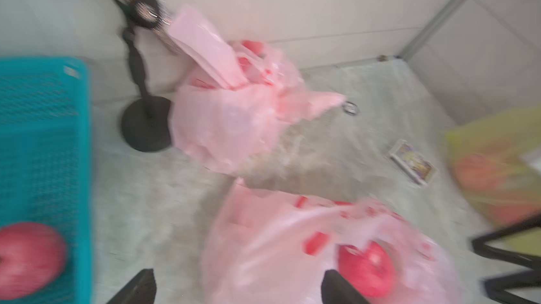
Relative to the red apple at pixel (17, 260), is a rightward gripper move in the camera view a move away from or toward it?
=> away from
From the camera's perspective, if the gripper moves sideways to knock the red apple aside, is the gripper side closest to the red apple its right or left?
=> left
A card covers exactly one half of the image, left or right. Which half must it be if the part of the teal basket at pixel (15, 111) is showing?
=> right
